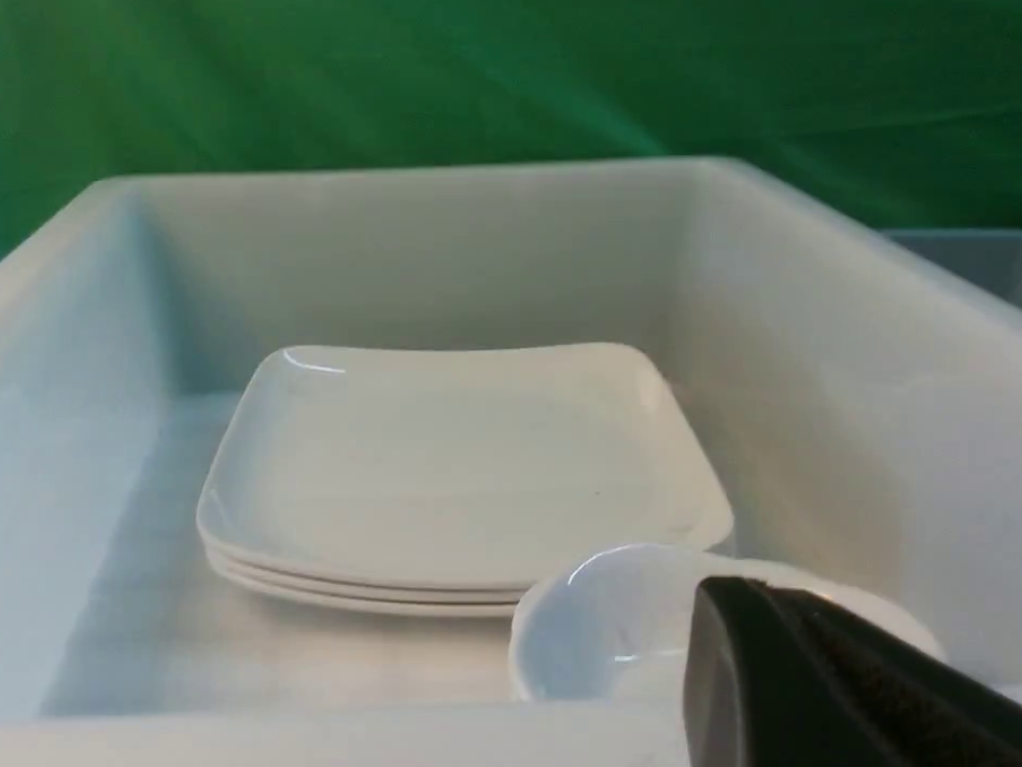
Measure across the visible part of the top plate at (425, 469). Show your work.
True size ~ 24.0 cm
Edge pixels: (212, 470), (709, 464)
Apparent size = sqrt((709 - 212)**2 + (470 - 464)**2) = 497 px
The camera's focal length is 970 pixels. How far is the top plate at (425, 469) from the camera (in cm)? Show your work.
Distance from the camera = focal length * true size / apparent size = 970 * 24.0 / 497 = 46.8 cm
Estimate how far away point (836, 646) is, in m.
0.095
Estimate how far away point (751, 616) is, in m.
0.102
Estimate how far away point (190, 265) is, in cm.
61.1
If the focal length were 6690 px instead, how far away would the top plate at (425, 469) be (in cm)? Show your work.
Distance from the camera = focal length * true size / apparent size = 6690 * 24.0 / 497 = 323.1 cm
